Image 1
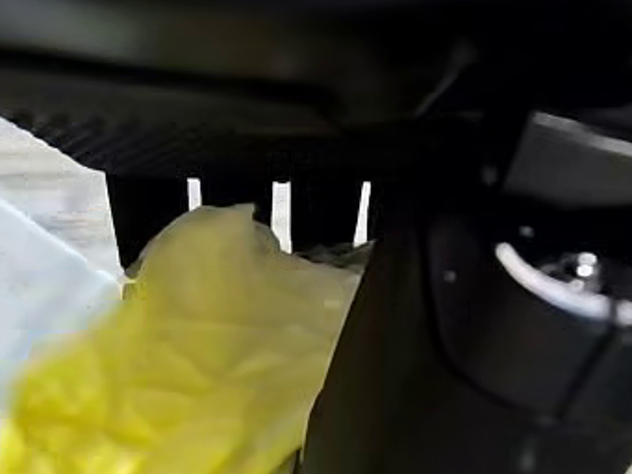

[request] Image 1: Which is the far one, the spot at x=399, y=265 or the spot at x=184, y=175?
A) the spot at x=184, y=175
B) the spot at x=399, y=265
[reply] A
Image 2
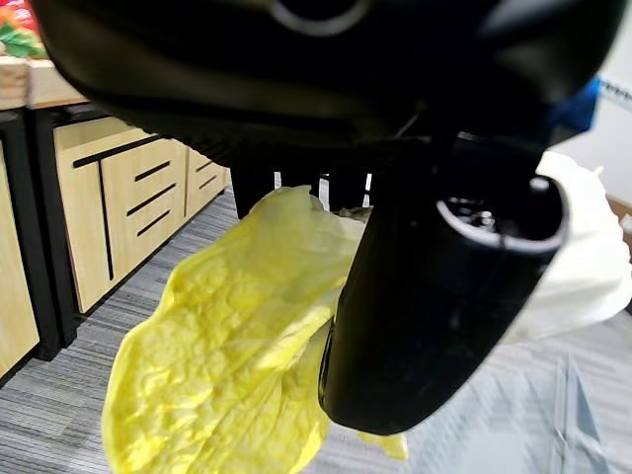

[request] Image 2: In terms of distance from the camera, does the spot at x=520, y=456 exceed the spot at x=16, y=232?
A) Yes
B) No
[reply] A
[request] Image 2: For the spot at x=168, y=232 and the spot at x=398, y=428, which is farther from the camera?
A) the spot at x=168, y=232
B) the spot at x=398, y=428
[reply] A
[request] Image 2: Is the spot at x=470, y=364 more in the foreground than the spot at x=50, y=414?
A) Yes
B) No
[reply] A
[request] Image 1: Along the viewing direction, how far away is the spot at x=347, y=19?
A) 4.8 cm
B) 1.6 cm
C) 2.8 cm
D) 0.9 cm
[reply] A
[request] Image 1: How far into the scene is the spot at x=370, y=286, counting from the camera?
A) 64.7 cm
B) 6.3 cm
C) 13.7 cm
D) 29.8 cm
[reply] B
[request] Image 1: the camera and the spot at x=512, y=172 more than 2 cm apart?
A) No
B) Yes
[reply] B
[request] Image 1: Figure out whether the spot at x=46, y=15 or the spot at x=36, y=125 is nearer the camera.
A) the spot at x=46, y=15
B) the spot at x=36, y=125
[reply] A
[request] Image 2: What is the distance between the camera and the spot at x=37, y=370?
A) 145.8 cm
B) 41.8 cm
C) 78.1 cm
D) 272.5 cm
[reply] C
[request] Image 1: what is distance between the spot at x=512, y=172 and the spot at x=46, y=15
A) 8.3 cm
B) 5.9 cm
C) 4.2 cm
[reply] C
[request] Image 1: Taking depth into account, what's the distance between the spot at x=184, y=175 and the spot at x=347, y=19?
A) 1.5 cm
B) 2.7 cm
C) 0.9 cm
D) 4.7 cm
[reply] D
